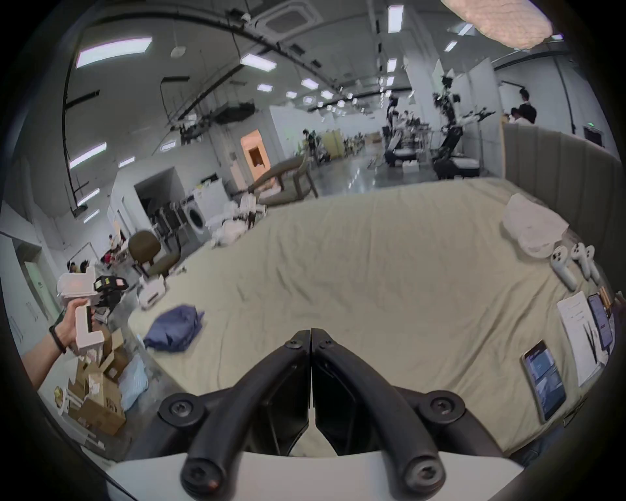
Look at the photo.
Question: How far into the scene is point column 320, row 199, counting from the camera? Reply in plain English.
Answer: It's 113 cm away.

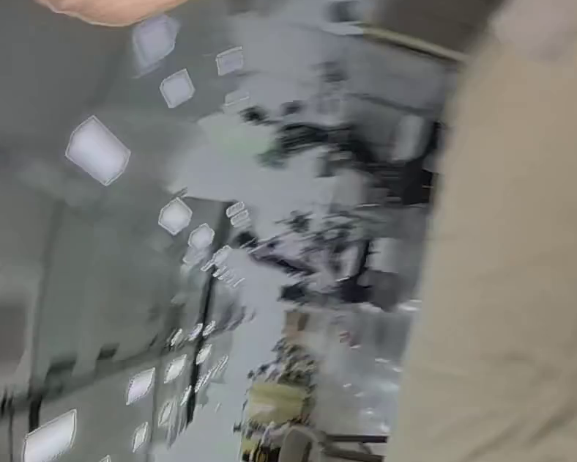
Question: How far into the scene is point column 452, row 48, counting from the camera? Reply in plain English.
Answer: It's 136 cm away.

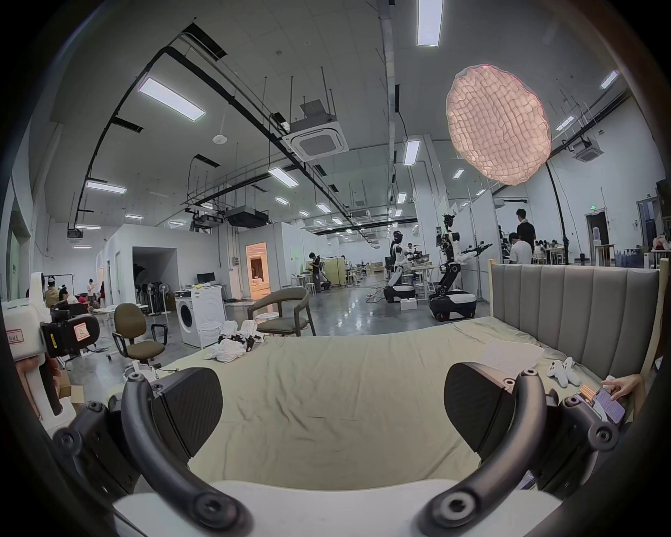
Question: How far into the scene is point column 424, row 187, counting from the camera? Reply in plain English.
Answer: It's 580 cm away.

